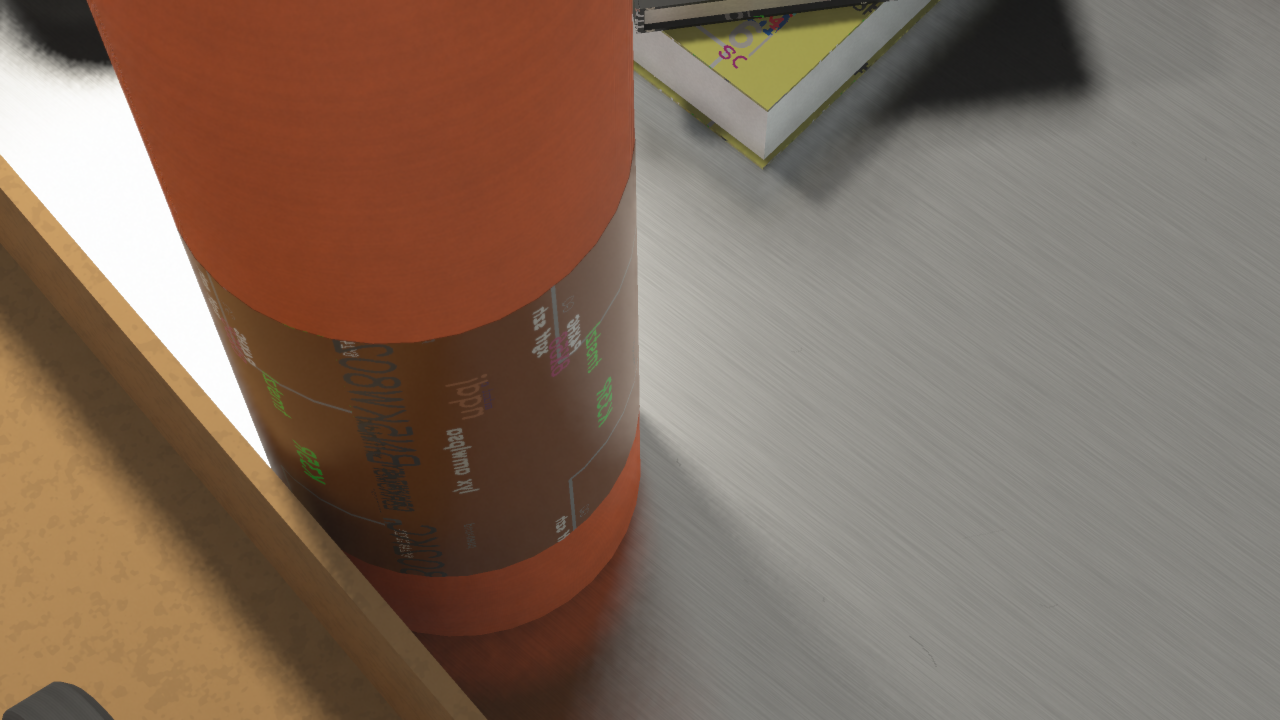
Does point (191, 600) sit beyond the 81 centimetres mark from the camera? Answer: No.
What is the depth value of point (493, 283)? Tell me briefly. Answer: Seen from the camera, point (493, 283) lies at a depth of 37 centimetres.
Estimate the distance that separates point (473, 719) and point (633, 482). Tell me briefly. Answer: A straight line from point (473, 719) to point (633, 482) would be 10 centimetres long.
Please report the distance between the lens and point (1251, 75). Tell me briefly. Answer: Looking through the camera, point (1251, 75) is about 59 centimetres away.
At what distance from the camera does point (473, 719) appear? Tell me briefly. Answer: The distance from the camera to point (473, 719) is 44 centimetres.
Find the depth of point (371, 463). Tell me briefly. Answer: Looking through the camera, point (371, 463) is about 43 centimetres away.
